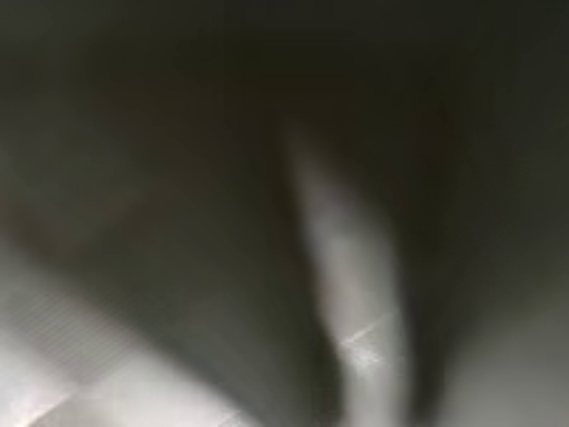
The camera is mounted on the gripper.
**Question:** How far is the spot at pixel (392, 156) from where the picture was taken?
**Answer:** 8.1 centimeters

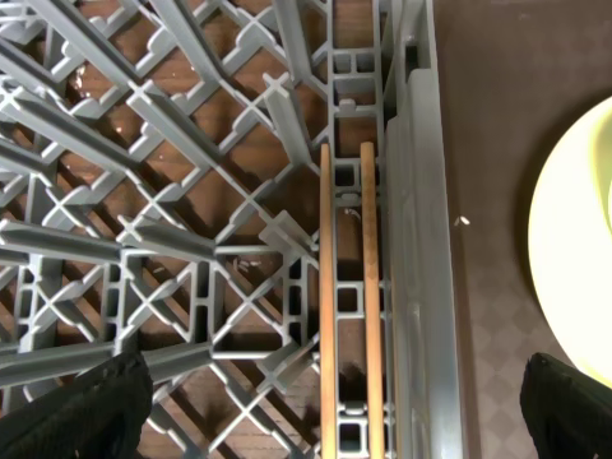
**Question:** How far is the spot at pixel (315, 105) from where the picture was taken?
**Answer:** 24.5 centimeters

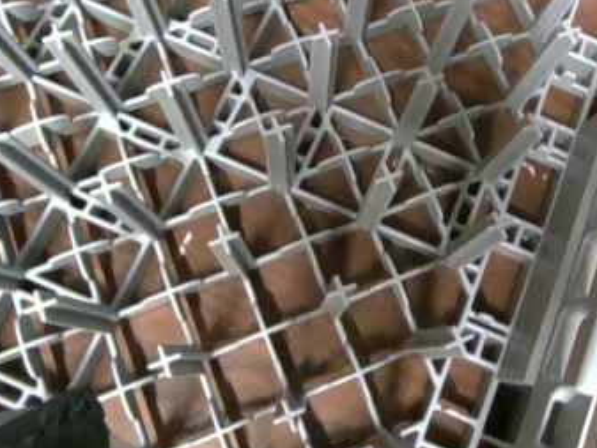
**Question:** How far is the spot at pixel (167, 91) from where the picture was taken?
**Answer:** 27.5 centimeters

